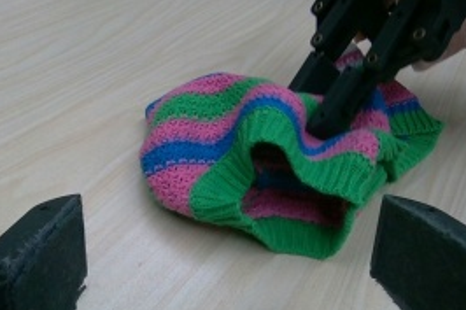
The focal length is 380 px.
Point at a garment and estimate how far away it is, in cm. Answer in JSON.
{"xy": [239, 170], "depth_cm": 17.9}
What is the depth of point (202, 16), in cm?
37.9
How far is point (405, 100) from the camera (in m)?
0.223
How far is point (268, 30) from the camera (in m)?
0.366
